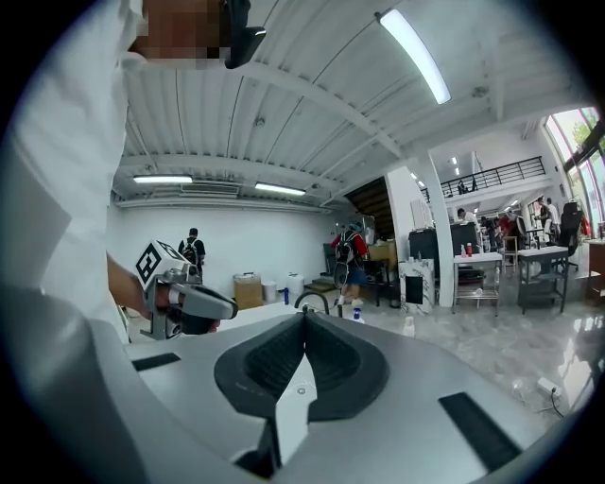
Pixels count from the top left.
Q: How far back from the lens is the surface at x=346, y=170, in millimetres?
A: 3093
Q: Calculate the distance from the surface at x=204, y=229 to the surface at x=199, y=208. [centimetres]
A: 58.4
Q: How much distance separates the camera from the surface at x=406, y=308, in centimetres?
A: 193.6
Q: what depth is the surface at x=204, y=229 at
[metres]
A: 3.314
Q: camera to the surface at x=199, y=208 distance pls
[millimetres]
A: 3263
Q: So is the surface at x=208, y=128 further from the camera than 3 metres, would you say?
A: no
